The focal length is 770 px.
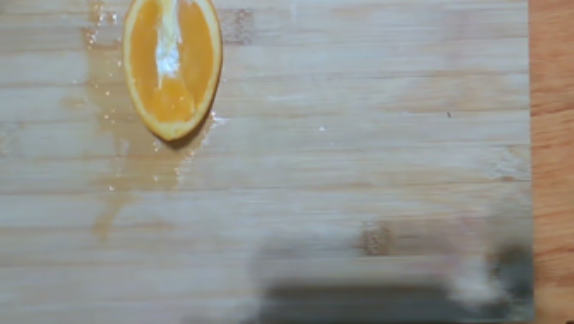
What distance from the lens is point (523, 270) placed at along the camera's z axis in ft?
1.371

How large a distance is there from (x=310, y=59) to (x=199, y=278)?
0.130 meters

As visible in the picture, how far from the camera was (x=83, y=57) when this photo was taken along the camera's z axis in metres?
0.404

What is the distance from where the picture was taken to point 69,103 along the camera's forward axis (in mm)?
405

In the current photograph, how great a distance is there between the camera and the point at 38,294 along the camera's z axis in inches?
16.09

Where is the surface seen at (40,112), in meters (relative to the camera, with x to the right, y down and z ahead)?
(-0.130, -0.026, 0.404)

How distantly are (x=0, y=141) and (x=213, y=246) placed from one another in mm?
125

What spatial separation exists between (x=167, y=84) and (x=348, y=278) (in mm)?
140

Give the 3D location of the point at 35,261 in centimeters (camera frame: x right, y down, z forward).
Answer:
(-13.4, 5.3, 40.8)

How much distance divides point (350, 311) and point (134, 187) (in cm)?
13.2

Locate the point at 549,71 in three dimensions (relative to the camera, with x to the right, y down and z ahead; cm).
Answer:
(14.1, -4.9, 42.4)

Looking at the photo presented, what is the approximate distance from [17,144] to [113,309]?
10.1 cm

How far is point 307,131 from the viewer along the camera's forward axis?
0.409m

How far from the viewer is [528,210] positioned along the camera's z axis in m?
0.417

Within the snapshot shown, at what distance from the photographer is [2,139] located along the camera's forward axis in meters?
0.404

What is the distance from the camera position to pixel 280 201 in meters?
0.410

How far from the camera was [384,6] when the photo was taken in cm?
40.8

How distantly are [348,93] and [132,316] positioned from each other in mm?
165
